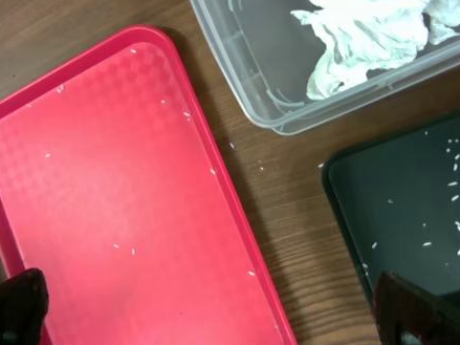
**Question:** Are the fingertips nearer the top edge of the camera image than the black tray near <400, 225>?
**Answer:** No

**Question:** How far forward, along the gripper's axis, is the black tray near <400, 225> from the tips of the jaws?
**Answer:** 19 centimetres

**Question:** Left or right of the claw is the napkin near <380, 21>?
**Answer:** Right

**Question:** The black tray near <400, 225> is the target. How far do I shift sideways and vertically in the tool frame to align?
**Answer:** Right: 18 centimetres; down: 11 centimetres

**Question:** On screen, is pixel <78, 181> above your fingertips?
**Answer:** Yes

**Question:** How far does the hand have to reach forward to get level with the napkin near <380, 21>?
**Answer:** 25 centimetres

